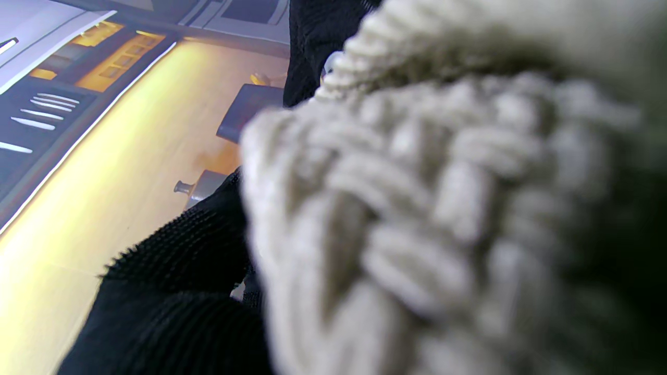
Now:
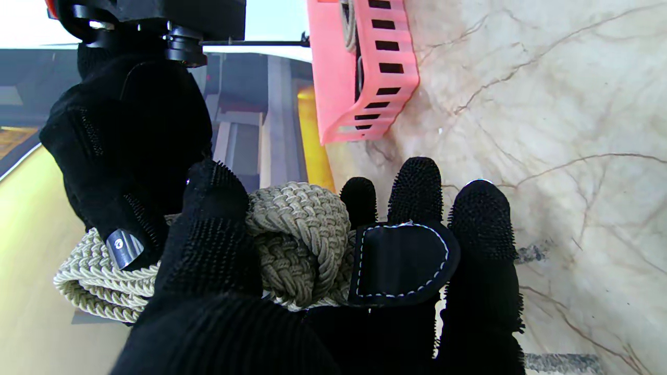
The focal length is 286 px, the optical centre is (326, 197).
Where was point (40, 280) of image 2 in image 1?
[160, 177]
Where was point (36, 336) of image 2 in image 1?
[154, 221]
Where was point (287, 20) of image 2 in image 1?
out of view
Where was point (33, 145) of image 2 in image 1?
[160, 52]
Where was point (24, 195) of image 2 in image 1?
[152, 98]
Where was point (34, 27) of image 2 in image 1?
out of view
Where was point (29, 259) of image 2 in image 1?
[153, 156]
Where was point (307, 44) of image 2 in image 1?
out of view
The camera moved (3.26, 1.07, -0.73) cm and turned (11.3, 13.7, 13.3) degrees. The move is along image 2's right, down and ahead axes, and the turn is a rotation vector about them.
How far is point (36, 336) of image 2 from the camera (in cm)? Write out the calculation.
Match in image 1: (154, 221)
Lens distortion: too large to triangulate
Estimated depth ≈ 35.1 cm
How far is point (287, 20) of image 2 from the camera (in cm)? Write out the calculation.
Match in image 1: out of view, so can't triangulate
Estimated depth ≈ 95.5 cm
